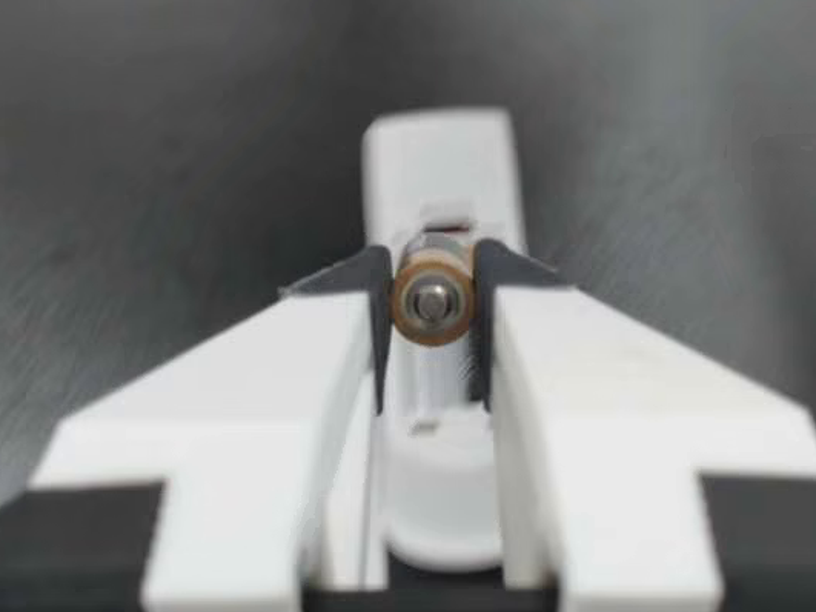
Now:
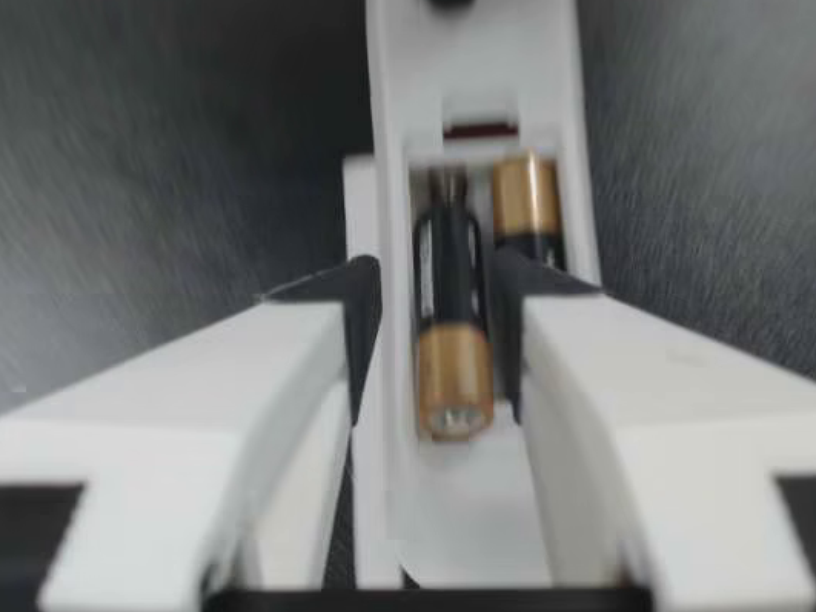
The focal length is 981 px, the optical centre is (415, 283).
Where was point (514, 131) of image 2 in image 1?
[469, 229]
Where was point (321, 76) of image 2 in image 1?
[333, 207]
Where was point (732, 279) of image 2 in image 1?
hidden
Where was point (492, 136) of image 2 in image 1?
[455, 232]
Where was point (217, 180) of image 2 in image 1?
[256, 279]
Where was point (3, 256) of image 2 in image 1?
[94, 335]
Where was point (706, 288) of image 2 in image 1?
hidden
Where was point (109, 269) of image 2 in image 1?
[174, 343]
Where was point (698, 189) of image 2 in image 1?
[612, 276]
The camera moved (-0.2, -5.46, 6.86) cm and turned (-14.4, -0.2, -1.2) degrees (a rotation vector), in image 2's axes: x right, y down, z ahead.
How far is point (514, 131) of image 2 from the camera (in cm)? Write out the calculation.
Match in image 1: (469, 229)
Lens distortion: small
Without the rotation = (469, 229) rotated by (14.4, 0.2, 1.2) degrees = (479, -26)
Disparity in y = -26 - 131 = -157 px
Pixels from centre = -26 - 283 = -309 px
Depth = (focal length × move down - pixels from centre × move ahead) / disparity = (981 × (-5.46) - (-309) × 6.86) / (-157) = (-5356.26 - (-2119.74)) / (-157) = -3236.52 / (-157) = 20.6 cm
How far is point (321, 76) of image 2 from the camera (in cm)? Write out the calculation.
Match in image 1: (333, 207)
Lens distortion: small
Without the rotation = (333, 207) rotated by (14.4, 0.2, 1.2) degrees = (337, -53)
Disparity in y = -53 - 76 = -129 px
Pixels from centre = -53 - 283 = -336 px
Depth = (focal length × move down - pixels from centre × move ahead) / disparity = (981 × (-5.46) - (-336) × 6.86) / (-129) = (-5356.26 - (-2304.96)) / (-129) = -3051.3 / (-129) = 23.7 cm
